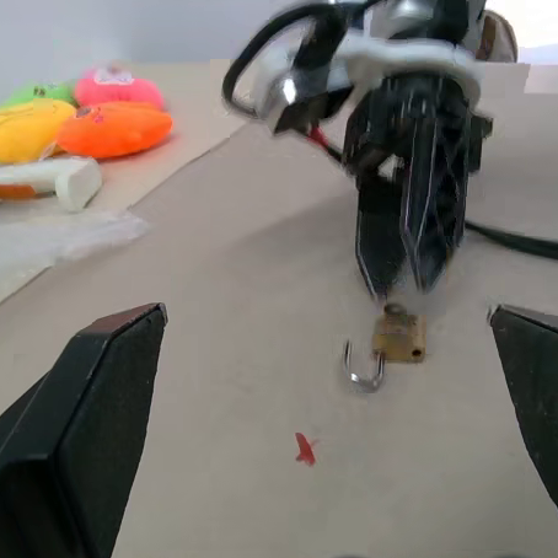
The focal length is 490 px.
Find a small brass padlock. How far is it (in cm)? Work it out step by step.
Location: (400, 332)
Edge pixels: (374, 333), (424, 333)
Span in pixels = 424 - 374 = 50 px
Physical span: about 2.3 cm
Distance = focal length * physical span / span in pixels = 490 * 2.3 / 50 = 22.5 cm
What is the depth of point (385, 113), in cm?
21.9
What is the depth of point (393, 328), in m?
0.231
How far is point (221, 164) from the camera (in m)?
0.432
